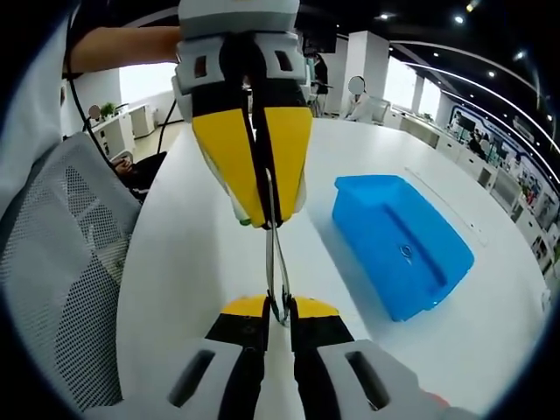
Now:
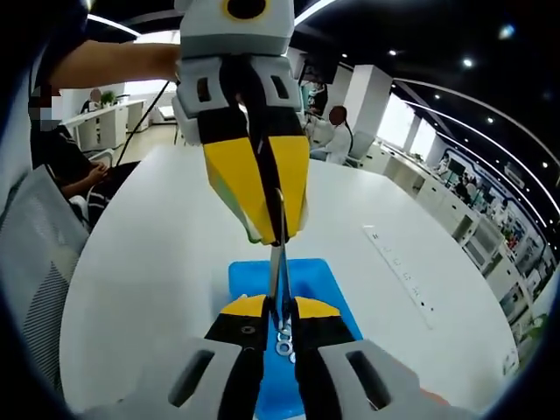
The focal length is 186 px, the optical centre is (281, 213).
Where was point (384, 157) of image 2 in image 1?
[396, 119]
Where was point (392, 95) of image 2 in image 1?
[391, 58]
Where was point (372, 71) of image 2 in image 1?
[367, 37]
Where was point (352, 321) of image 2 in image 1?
[439, 218]
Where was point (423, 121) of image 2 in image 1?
[426, 80]
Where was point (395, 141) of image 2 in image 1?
[402, 103]
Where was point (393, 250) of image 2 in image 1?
[435, 185]
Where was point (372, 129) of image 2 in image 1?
[378, 93]
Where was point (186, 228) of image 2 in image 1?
hidden
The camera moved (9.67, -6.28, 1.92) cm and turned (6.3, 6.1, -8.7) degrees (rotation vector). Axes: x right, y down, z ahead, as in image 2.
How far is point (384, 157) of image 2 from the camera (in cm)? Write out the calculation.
Match in image 1: (396, 119)
Lens distortion: too large to triangulate
Depth ≈ 267.1 cm
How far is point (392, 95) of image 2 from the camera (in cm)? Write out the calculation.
Match in image 1: (391, 58)
Lens distortion: too large to triangulate
Depth ≈ 348.3 cm
